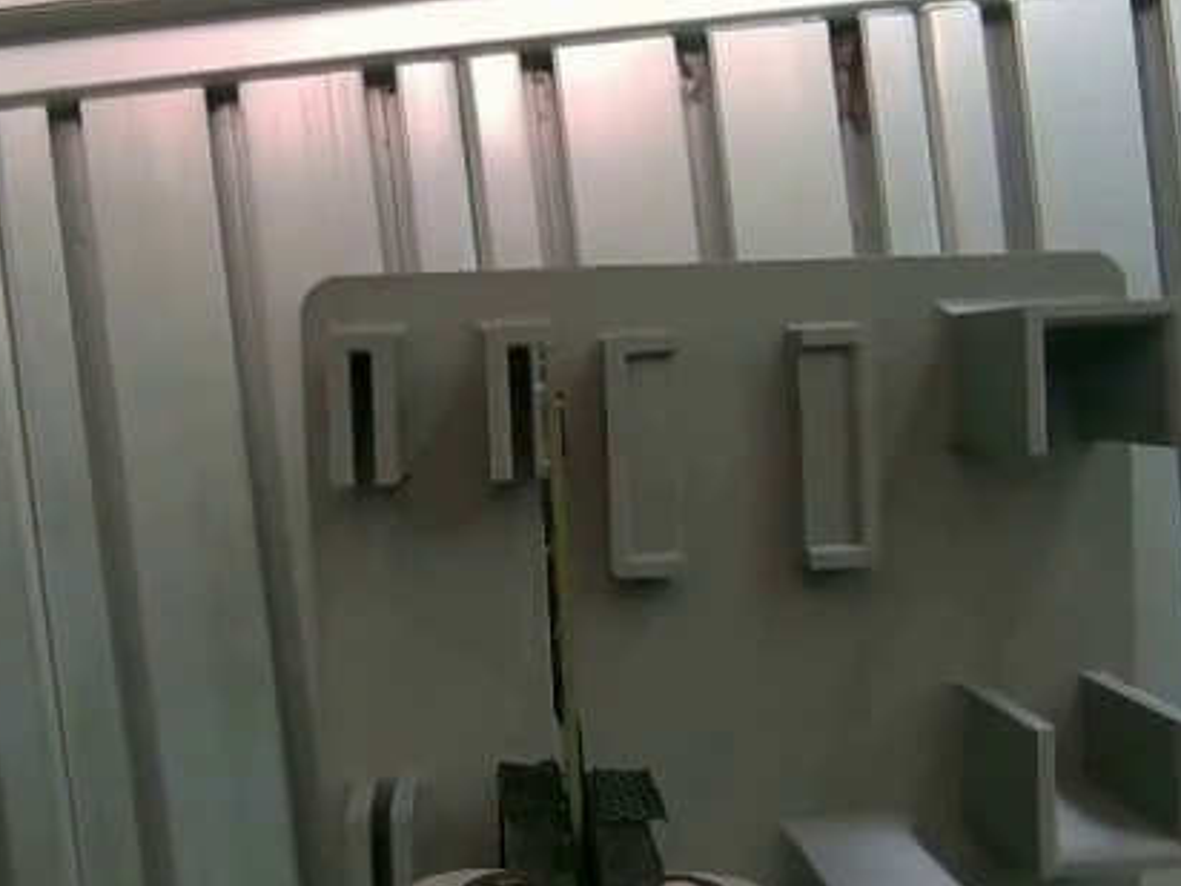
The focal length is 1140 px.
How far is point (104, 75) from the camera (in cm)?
28.2
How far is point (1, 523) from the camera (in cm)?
28.3
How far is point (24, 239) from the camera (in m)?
0.283
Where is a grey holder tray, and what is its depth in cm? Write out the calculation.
Location: (852, 465)
Edges: (314, 623), (1134, 614)
Size in the image = √((1134 - 314)² + (623 - 614)²) = 820 px
True size ≈ 20.6 cm
Distance = focal length × true size / size in the image = 1140 × 20.6 / 820 = 28.6 cm
